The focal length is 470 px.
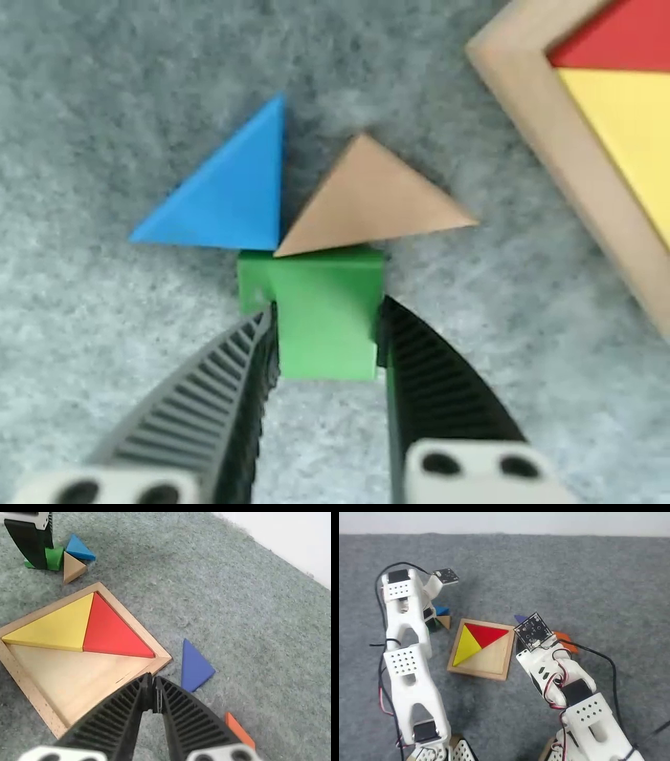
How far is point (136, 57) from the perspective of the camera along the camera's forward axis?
3.60 inches

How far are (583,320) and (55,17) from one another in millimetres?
138

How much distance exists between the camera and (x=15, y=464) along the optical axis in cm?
13.2

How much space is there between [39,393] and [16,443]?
0.021 meters

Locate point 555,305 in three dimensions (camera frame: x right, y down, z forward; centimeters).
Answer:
(5.7, 1.3, 12.2)

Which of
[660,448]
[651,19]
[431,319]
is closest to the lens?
[651,19]

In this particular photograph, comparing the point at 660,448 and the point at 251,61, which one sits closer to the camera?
the point at 251,61

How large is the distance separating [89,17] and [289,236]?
5.5cm

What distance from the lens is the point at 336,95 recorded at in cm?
9.7

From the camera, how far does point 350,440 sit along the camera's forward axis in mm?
137

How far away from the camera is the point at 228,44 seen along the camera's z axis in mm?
92

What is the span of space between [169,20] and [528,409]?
5.24 inches

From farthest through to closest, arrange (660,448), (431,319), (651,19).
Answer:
(660,448) > (431,319) > (651,19)

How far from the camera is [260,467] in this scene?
0.455 feet

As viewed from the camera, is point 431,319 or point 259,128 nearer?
point 259,128

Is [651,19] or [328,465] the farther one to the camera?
[328,465]

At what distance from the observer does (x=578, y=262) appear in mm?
117

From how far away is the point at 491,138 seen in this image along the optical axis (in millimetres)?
103

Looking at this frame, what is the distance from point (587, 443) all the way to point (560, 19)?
0.122 metres

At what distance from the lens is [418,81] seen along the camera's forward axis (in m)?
0.097

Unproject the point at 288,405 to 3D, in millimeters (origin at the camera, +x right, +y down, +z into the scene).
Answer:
(-12, 41, 130)

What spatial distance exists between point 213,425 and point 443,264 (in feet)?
0.209

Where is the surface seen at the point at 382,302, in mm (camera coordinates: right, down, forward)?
(12, 12, 112)
